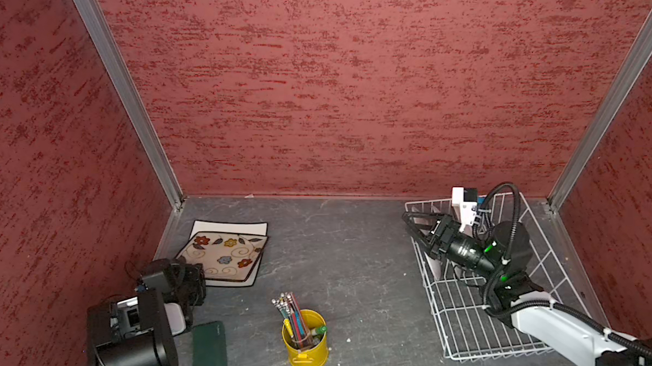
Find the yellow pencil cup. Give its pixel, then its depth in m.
(310, 359), 0.827 m
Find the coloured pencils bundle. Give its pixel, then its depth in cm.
(301, 334), 84.2 cm
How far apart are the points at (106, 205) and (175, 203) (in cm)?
34.5
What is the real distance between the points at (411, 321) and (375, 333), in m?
0.096
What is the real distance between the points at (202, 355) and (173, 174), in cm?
59.5
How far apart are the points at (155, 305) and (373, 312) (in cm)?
56.2
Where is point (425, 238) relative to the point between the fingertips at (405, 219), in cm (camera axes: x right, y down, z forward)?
2.6, 3.7, -7.7
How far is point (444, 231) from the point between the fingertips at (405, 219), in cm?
9.9
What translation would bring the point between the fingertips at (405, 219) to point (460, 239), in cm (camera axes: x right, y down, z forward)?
9.4, 3.9, -5.6
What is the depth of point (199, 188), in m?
1.260
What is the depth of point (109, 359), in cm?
49.6
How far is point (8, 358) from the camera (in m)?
0.651
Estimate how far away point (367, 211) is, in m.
1.226
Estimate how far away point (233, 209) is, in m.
1.228
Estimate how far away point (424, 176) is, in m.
1.215
